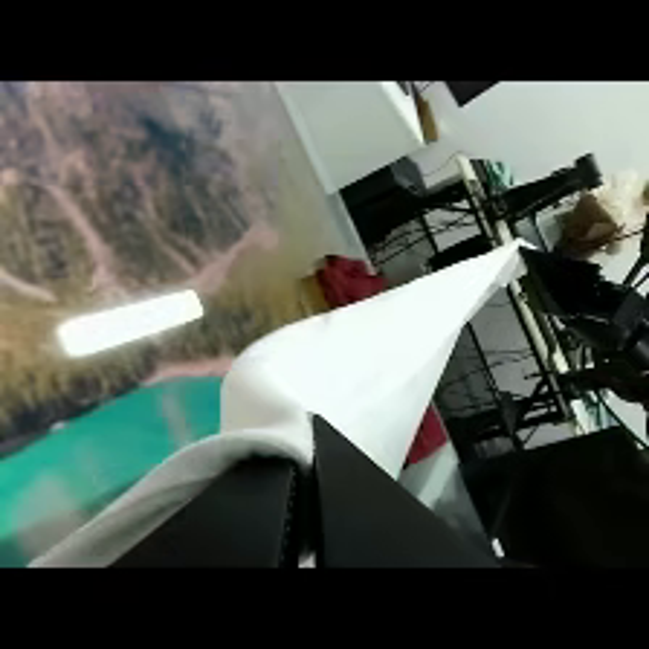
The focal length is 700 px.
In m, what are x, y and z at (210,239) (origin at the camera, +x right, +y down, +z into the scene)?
(-0.111, -0.116, 0.831)

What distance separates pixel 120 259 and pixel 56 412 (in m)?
0.19

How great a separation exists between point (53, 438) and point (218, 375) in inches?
9.55

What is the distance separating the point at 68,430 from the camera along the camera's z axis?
0.54m

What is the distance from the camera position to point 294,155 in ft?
3.75

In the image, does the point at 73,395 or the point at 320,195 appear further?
the point at 320,195

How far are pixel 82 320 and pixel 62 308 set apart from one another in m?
0.02

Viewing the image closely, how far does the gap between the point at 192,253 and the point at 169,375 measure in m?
0.17

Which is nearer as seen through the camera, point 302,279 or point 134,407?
point 134,407

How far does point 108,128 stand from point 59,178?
12.3cm

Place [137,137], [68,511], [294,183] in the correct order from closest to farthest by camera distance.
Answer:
[68,511] < [137,137] < [294,183]

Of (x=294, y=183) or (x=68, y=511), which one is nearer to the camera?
(x=68, y=511)

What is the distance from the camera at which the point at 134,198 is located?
733 mm

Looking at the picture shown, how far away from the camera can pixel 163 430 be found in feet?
2.10

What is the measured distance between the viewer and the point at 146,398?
24.87 inches

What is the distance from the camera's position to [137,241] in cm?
70.8

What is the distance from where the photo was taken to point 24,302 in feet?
1.80

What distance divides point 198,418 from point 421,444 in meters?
0.43

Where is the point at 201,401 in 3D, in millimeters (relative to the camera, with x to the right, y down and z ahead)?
(-102, 66, 702)

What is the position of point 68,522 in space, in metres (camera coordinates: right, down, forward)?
(-0.173, 0.138, 0.512)

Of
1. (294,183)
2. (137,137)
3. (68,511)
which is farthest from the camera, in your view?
(294,183)

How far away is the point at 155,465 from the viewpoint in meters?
0.61

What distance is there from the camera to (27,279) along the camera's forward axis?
22.09 inches
